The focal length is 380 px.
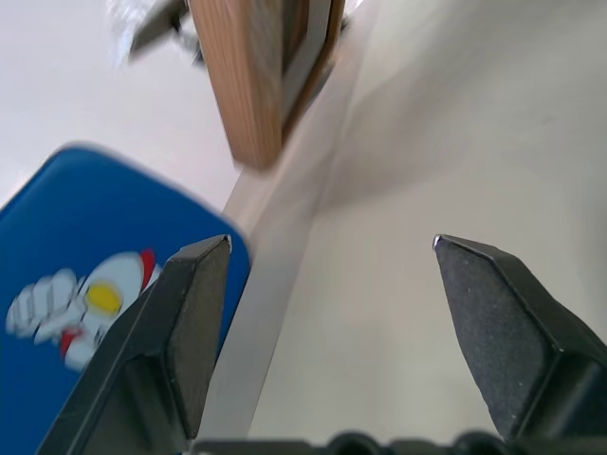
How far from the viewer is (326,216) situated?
0.248 meters

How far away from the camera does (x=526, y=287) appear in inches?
2.76

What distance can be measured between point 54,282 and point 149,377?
193 mm

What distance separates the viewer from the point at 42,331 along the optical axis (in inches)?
7.98

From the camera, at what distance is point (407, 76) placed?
0.880ft

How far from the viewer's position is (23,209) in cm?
21.9

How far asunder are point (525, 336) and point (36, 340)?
0.761ft

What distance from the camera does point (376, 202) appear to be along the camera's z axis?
0.677 ft

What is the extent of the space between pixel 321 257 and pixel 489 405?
0.495ft

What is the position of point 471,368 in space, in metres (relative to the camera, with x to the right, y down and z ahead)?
(0.038, 0.031, 0.084)

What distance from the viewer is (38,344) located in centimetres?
20.0

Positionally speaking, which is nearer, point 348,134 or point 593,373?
point 593,373

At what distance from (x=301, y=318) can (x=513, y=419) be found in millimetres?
140

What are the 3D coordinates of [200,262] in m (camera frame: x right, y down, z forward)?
(-0.022, 0.007, 0.078)

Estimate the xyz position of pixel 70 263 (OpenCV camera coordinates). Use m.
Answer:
(-0.139, 0.020, 0.221)

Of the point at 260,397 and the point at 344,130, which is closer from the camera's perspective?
the point at 260,397

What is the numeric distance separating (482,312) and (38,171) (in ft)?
0.866

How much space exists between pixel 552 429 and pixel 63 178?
0.890 feet

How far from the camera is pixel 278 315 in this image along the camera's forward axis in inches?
8.83

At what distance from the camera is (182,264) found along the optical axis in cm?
7.6

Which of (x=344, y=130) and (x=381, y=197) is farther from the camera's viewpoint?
(x=344, y=130)

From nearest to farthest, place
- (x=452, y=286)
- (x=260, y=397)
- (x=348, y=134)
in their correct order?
(x=452, y=286)
(x=260, y=397)
(x=348, y=134)

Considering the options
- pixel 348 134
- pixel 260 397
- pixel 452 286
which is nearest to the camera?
pixel 452 286
